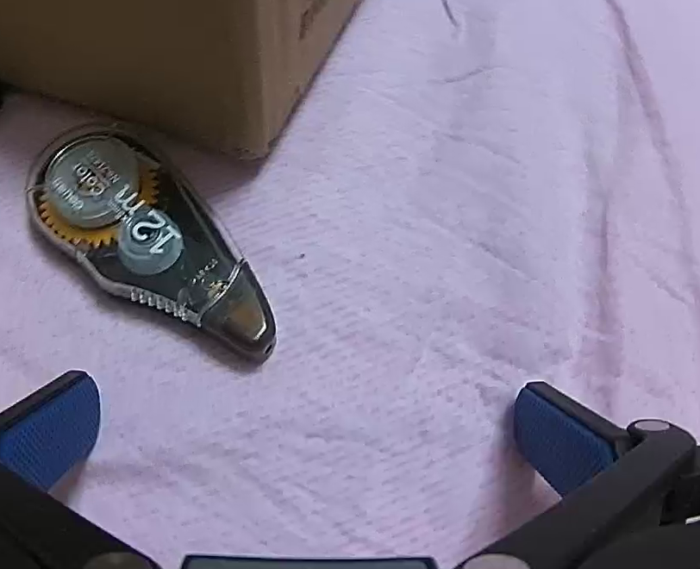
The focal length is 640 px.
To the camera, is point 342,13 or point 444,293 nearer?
point 444,293

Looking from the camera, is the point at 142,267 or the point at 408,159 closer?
the point at 142,267

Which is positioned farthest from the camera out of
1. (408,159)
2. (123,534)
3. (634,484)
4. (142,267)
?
(408,159)

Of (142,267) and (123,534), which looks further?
(142,267)

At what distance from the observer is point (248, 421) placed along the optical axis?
0.15 m

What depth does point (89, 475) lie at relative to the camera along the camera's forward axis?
5.54 inches

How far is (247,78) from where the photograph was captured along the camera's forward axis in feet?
0.48

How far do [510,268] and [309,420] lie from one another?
2.66 inches

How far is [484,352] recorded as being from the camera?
160 millimetres

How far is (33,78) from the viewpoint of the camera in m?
0.17

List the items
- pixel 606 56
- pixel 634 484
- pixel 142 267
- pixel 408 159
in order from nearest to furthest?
pixel 634 484 → pixel 142 267 → pixel 408 159 → pixel 606 56

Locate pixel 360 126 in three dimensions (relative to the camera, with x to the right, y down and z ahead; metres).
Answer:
(0.003, -0.048, 0.190)

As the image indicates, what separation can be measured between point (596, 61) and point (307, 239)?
12.6 cm

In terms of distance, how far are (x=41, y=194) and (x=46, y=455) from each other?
89mm

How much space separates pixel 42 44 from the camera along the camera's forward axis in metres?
0.16

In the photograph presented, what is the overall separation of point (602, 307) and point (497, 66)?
0.09 meters

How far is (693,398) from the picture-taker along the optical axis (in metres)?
0.15

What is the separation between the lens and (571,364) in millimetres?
159

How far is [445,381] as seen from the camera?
6.17 inches

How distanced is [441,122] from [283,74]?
0.06 m

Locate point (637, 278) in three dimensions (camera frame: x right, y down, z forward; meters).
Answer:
(0.081, -0.001, 0.169)

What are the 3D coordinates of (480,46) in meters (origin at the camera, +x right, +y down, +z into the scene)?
(0.046, -0.081, 0.208)

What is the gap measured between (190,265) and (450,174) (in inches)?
3.11
